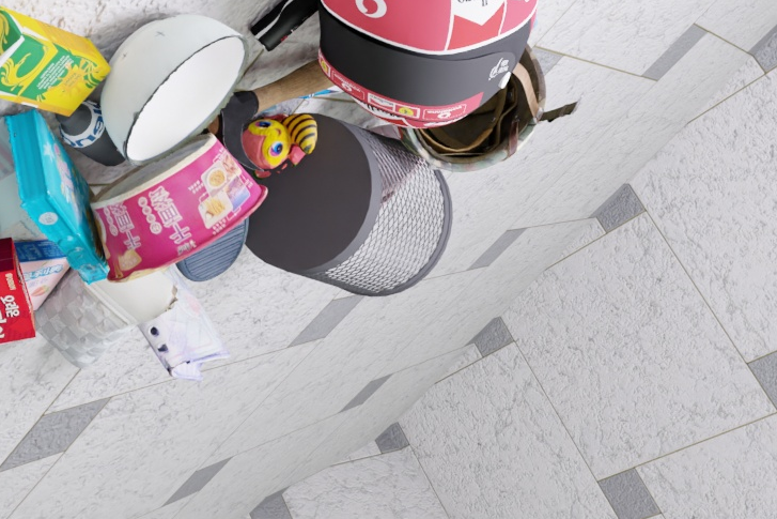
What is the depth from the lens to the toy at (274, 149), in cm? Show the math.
Opposite edges: (240, 140), (317, 140)
Physical size across the view: about 8.8 cm
Apparent size = 317 - 240 = 77 px
Focal length: about 980 px
Depth = focal length * physical size / apparent size = 980 * 8.8 / 77 = 112.0 cm
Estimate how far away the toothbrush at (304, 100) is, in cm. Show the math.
Opposite edges: (261, 113), (339, 88)
Physical size across the view: about 9.8 cm
Apparent size = sqrt((339 - 261)^2 + (113 - 88)^2) = 82 px
Depth = focal length * physical size / apparent size = 980 * 9.8 / 82 = 117.1 cm
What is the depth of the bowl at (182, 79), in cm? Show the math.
Opposite edges: (105, 79), (240, 78)
Physical size across the view: about 12.4 cm
Apparent size = sqrt((240 - 105)^2 + (79 - 78)^2) = 135 px
Depth = focal length * physical size / apparent size = 980 * 12.4 / 135 = 90.0 cm
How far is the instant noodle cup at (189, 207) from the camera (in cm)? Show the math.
Opposite edges: (107, 275), (268, 189)
Physical size across the view: about 17.7 cm
Apparent size = sqrt((268 - 107)^2 + (275 - 189)^2) = 183 px
Depth = focal length * physical size / apparent size = 980 * 17.7 / 183 = 94.8 cm
